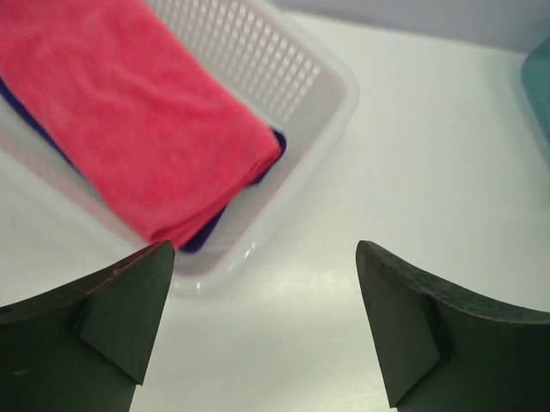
Compute the depth difference, the surface at (121, 275) minus the surface at (484, 399). Roughly is fine.
4 cm more distance.

Compute the depth difference, the surface at (454, 104) minus the surface at (296, 348). Roughly is fine.
17 cm more distance.

Compute the depth difference, the surface at (99, 101) minus the surface at (81, 301). Roughly is fine.
23 cm more distance.

Guess how far the surface at (18, 116) is from the lens. Roughly is fine.
The surface at (18, 116) sits about 31 cm away.

Tell me how far it is between the surface at (484, 399) and the surface at (121, 275). Roughly is fine.
Looks like 10 cm.

Estimate, in the real 3D scene, the distance from the surface at (99, 101) to the surface at (454, 104). Roughly is fine.
Roughly 48 cm in a straight line.

Judging from the image, how far is the surface at (296, 348) from the surface at (81, 301)? Roughly is fine.
Straight line: 28 cm.

